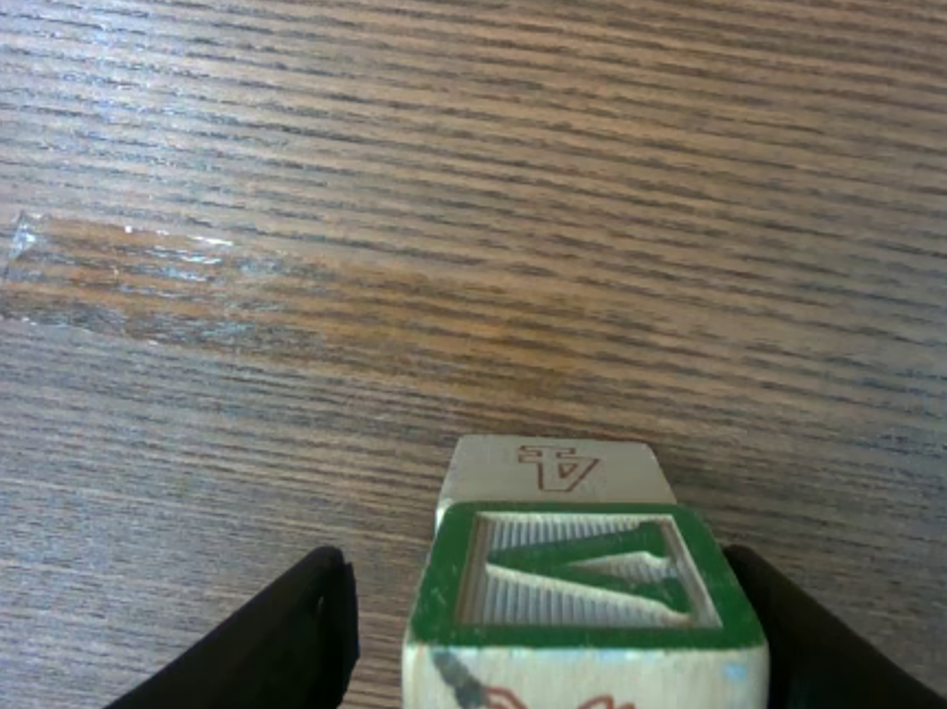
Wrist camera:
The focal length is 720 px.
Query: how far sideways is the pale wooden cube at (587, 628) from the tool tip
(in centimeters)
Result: 0.5 cm right
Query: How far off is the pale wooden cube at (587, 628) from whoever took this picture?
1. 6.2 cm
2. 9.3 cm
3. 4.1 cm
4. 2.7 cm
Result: 1
